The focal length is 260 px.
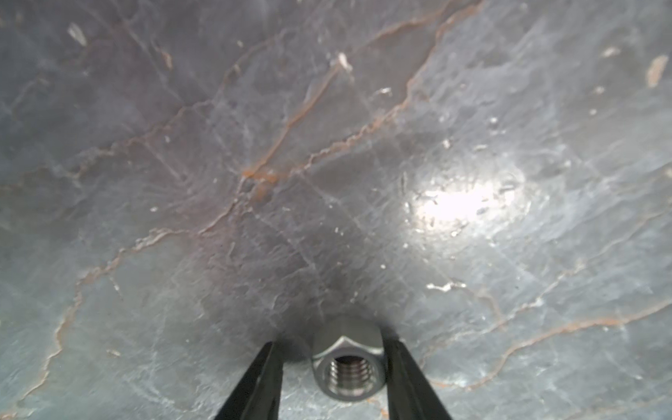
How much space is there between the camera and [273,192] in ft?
0.256

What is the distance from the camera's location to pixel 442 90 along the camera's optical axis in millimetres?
69

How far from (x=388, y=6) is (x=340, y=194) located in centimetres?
4.5

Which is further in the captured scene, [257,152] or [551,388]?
[551,388]

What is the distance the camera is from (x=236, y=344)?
97mm

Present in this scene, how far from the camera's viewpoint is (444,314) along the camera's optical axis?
91mm

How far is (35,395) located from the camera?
10.9 cm

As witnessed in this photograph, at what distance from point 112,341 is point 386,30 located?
0.446 feet

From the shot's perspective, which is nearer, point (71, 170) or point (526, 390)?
point (71, 170)

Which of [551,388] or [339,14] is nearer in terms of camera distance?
[339,14]

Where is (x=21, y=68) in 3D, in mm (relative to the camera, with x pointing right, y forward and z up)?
(-85, 68, 36)

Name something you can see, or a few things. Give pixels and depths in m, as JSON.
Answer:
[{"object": "shiny silver hex nut", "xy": [347, 365], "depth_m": 0.092}]

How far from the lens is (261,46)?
6.6cm

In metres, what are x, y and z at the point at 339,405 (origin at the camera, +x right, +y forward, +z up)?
(0.001, 0.106, -0.074)

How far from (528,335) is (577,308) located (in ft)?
0.056

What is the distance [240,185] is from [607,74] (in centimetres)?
10.0

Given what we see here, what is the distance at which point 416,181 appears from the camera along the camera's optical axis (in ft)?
0.250

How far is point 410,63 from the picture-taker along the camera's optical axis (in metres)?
0.067
